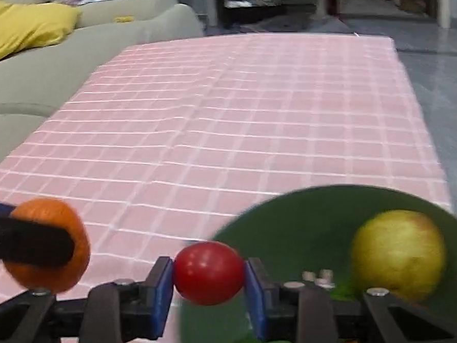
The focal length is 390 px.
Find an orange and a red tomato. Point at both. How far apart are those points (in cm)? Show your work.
Orange: pixel (42, 210), depth: about 15.6 cm
Red tomato: pixel (208, 273), depth: about 14.4 cm
Gap in the image plane: about 7.6 cm
Depth gap = 15.6 - 14.4 = 1.2 cm
Straight-line distance = sqrt(gap in the image plane^2 + depth gap^2) = sqrt(7.6^2 + 1.2^2) = 7.7 cm
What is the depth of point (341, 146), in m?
0.46
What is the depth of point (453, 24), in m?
2.25
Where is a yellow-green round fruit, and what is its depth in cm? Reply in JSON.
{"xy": [399, 250], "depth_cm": 20.4}
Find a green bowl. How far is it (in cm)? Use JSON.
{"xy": [305, 229], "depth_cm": 27.6}
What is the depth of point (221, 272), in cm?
14.5
